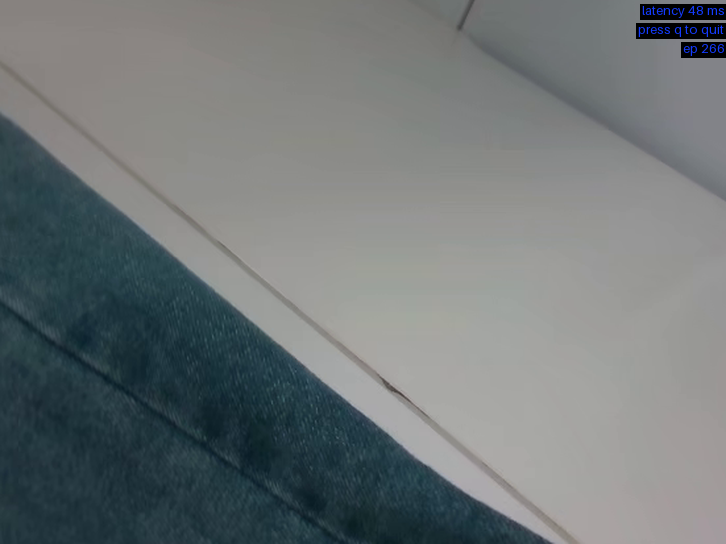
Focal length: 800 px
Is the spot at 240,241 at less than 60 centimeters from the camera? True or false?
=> True.
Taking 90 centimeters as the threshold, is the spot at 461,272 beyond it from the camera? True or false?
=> False.
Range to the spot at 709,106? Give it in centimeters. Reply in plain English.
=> The range from the camera to the spot at 709,106 is 63.3 centimeters.
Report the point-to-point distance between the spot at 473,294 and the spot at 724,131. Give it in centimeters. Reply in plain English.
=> The spot at 473,294 and the spot at 724,131 are 32.7 centimeters apart.
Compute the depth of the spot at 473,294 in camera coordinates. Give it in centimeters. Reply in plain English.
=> In this image, the depth of the spot at 473,294 is roughly 43.4 centimeters.
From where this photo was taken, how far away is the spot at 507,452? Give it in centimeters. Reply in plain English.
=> The camera sees the spot at 507,452 at a depth of 35.2 centimeters.
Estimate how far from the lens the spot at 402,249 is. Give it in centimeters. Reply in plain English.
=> The spot at 402,249 appears at a camera distance of 44.3 centimeters.
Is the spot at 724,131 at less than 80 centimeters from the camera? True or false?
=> True.
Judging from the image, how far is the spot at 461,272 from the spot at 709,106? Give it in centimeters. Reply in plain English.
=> The distance from the spot at 461,272 to the spot at 709,106 is 31.5 centimeters.
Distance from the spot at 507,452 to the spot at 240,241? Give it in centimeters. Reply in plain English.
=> The direct distance between the spot at 240,241 and the spot at 507,452 works out to 16.3 centimeters.
